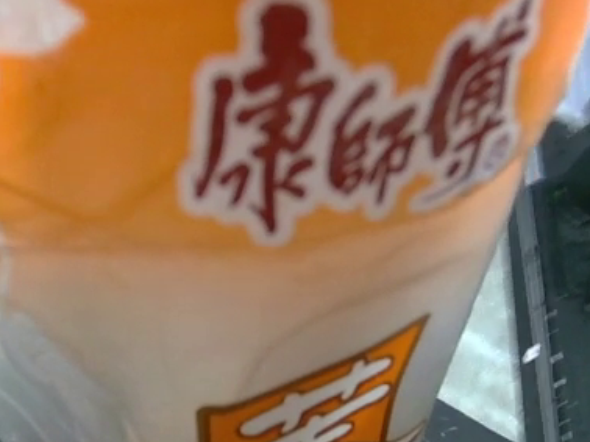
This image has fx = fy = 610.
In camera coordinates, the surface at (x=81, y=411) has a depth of 0.060 m.
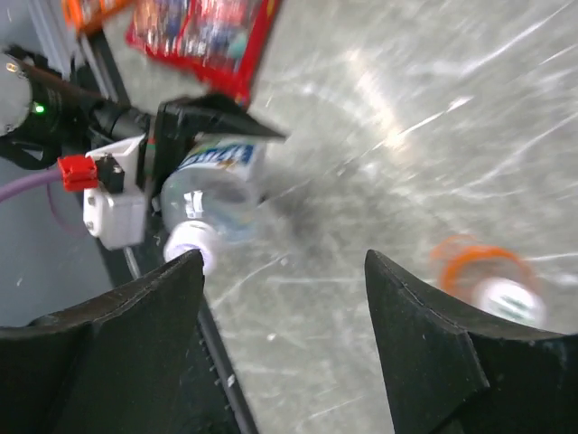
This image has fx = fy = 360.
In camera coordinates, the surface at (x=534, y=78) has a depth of 0.401 m.
